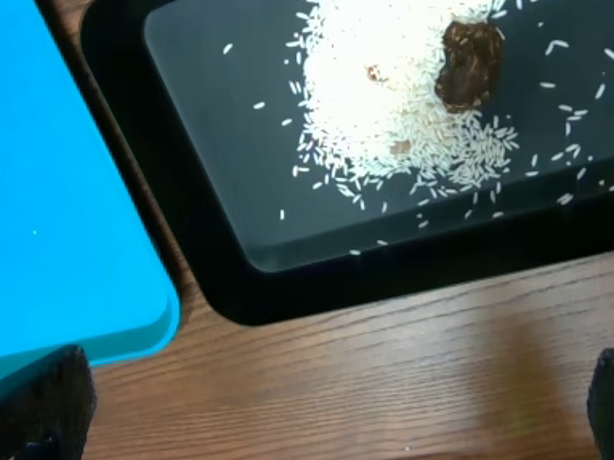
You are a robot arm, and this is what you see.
the black tray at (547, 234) depth along approach from the jaw tips (centimetres) = 16.6
the black tray lateral side relative to the gripper = right
